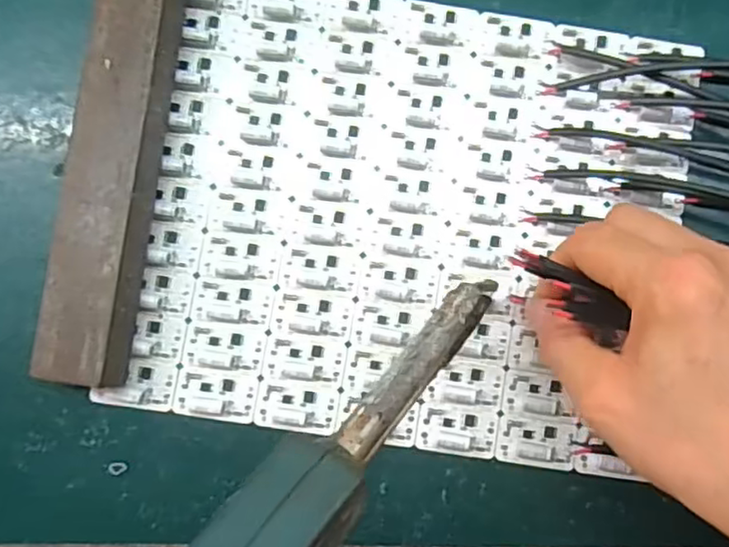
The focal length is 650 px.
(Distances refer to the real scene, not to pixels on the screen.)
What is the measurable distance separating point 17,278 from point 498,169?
0.214 meters

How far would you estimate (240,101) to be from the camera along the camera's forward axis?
30.0 cm

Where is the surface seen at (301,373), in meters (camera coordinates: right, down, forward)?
(-0.026, 0.043, 0.284)

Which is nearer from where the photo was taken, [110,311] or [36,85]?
[110,311]

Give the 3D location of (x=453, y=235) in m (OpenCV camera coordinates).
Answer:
(0.041, -0.017, 0.287)

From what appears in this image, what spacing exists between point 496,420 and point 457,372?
27mm

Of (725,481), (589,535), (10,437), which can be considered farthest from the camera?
(10,437)

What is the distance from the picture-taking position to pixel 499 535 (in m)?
0.276

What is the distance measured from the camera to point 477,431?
0.278 metres

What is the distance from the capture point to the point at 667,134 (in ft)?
0.927

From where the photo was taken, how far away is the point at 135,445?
292 mm

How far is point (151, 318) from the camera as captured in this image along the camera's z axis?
0.961ft

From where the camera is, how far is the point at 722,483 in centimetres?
18.8

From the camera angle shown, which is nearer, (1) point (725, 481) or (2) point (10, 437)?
(1) point (725, 481)

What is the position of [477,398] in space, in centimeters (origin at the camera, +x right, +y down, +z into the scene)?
(5.0, 5.5, 28.0)

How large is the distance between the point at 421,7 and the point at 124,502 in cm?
25.2

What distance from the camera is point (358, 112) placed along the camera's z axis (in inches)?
11.62

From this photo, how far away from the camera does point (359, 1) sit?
0.297 metres

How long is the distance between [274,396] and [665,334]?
0.166m

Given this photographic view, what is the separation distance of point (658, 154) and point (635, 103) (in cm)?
2.6

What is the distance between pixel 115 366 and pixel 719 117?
0.936ft

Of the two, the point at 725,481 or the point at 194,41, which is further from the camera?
the point at 194,41

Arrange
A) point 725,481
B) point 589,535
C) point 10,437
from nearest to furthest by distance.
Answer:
point 725,481
point 589,535
point 10,437
